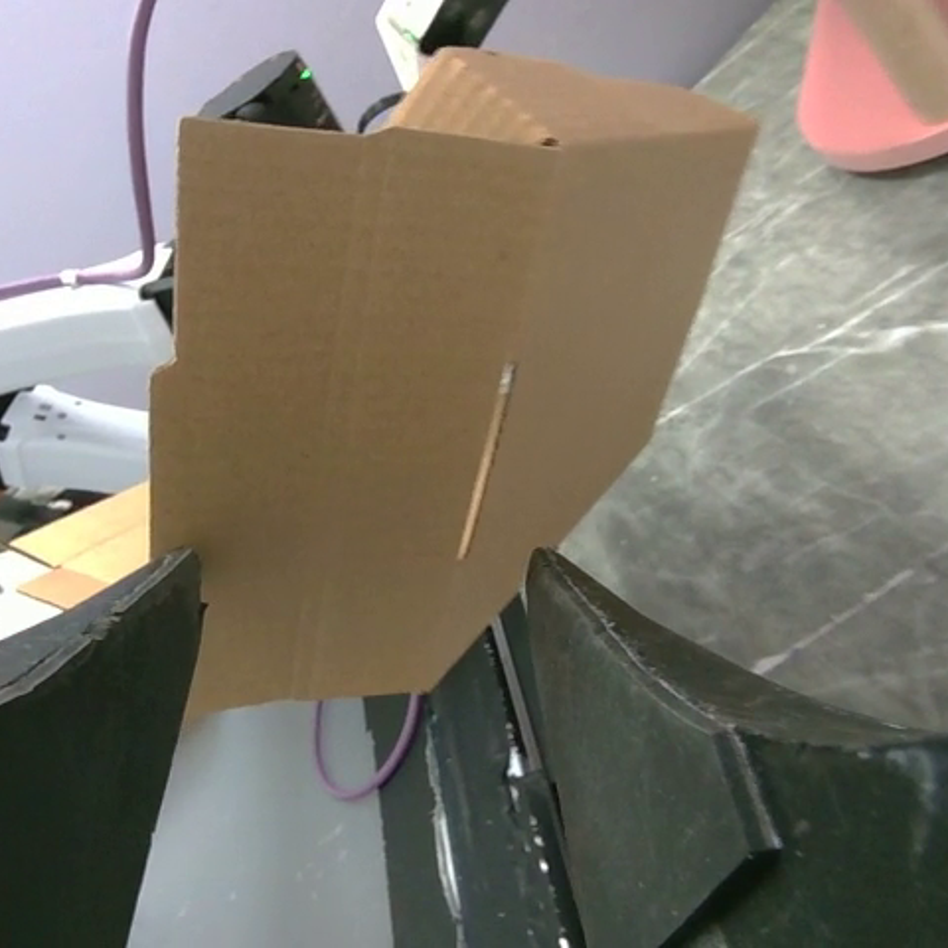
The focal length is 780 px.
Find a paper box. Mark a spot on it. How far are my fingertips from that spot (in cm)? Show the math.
Where the fingertips would meet: at (362, 566), depth ≈ 14.9 cm
Paper box: at (439, 307), depth ≈ 14.5 cm
Forward = object depth − fingertip depth = 14.5 − 14.9 = -0.4 cm
Right of the fingertips ≈ 1.5 cm
Down from the fingertips ≈ -4.9 cm
Total distance = √(forward² + right² + down²) = √((-0.4)² + 1.5² + (-4.9)²) = 5.1 cm
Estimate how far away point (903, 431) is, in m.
0.366
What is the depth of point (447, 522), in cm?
17.9
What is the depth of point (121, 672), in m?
0.103
